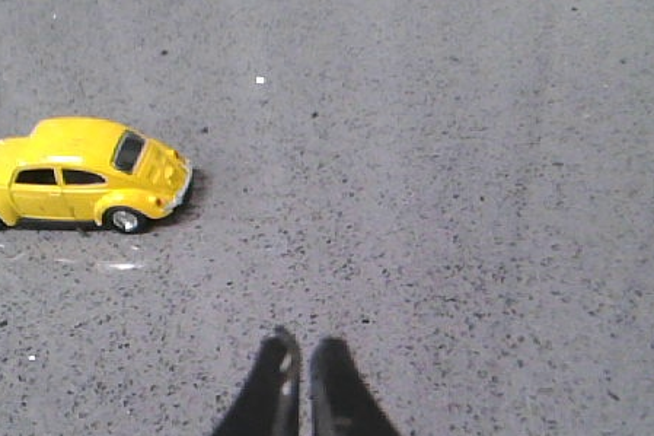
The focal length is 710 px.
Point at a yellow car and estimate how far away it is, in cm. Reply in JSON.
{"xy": [80, 171], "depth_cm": 31.5}
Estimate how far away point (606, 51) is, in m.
0.395
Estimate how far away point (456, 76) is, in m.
0.394
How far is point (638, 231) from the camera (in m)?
0.297
